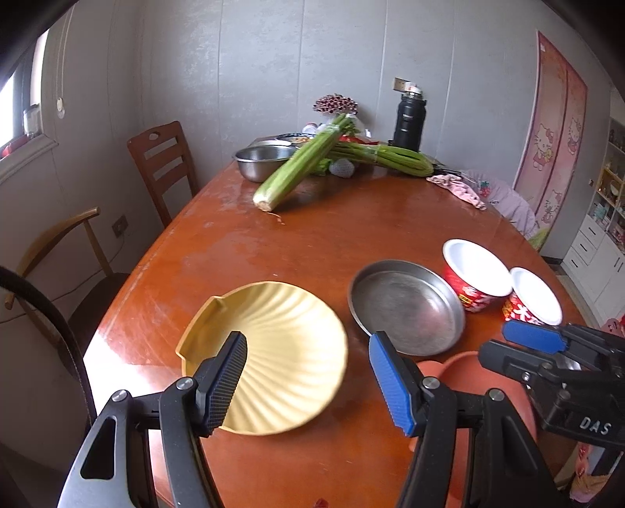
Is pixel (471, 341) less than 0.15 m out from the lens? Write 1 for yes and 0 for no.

0

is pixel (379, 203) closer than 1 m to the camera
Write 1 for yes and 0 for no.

1

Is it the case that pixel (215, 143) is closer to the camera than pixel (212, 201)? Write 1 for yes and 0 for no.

0

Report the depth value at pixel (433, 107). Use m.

0.921

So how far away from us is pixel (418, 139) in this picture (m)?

0.669

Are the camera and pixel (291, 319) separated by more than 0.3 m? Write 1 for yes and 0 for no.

0

